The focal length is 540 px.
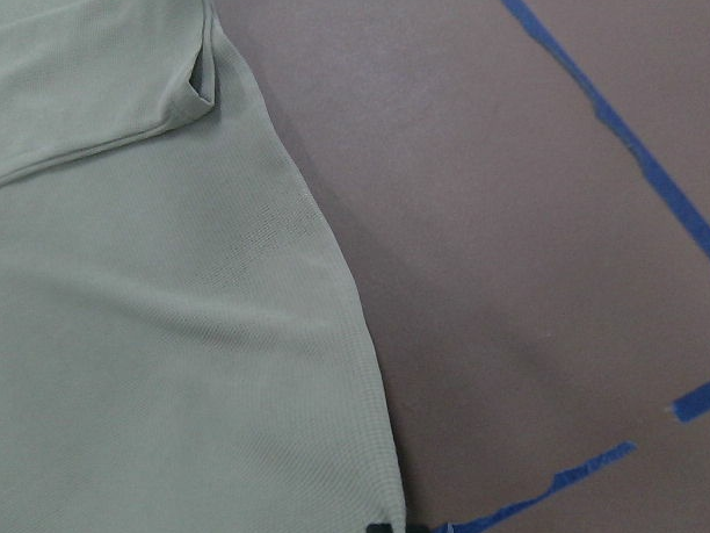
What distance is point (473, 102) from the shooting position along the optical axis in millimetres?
301

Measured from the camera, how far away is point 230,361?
0.283 meters

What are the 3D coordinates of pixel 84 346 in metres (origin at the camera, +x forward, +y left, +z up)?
(0.304, 0.154, -0.046)

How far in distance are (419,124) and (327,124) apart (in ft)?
0.177

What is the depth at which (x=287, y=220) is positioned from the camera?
301mm

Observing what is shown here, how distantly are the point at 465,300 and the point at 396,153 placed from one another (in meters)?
0.092

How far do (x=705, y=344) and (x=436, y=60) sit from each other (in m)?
0.204

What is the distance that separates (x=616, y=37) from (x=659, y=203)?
10.0 centimetres

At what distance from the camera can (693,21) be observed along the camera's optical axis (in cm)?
28.8

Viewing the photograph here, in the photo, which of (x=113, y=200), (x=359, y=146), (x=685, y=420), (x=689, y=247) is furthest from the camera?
(x=113, y=200)

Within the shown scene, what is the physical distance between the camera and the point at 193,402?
0.922ft

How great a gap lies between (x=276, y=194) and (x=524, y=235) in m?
0.138

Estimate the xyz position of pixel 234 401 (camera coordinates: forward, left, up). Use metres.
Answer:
(0.276, 0.062, -0.069)

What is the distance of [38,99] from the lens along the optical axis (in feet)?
1.197

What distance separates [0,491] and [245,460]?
0.468ft

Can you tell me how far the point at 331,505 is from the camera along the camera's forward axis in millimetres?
242

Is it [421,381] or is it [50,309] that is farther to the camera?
[50,309]

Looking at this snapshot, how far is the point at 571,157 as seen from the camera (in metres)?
0.280

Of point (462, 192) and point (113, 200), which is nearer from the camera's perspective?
point (462, 192)

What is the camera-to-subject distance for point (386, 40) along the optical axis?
0.325m

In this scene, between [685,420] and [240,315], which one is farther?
[240,315]

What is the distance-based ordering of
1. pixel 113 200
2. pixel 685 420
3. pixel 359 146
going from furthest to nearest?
pixel 113 200 → pixel 359 146 → pixel 685 420

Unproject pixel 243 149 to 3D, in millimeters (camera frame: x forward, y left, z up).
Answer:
(322, 67, 70)
